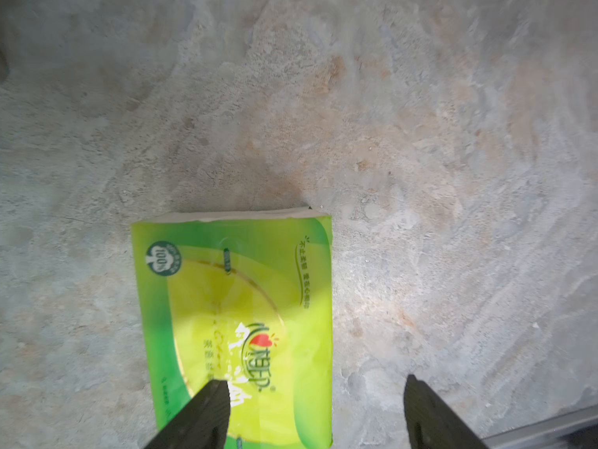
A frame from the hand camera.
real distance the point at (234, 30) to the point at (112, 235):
14.6 cm
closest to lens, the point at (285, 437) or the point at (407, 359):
the point at (285, 437)
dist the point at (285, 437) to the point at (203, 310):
8.2 cm
